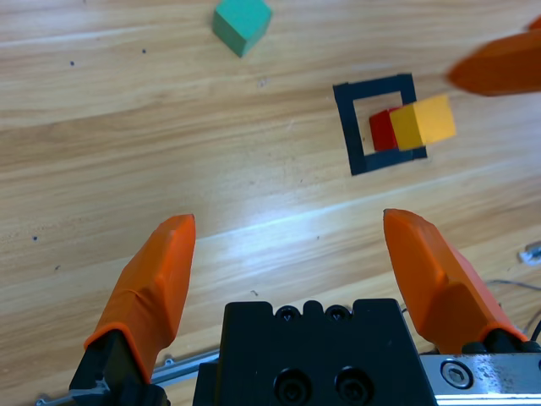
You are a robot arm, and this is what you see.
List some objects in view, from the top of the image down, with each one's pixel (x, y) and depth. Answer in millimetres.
- green cube: [239, 24], 305 mm
- yellow cube: [417, 124], 304 mm
- red cube: [383, 134], 358 mm

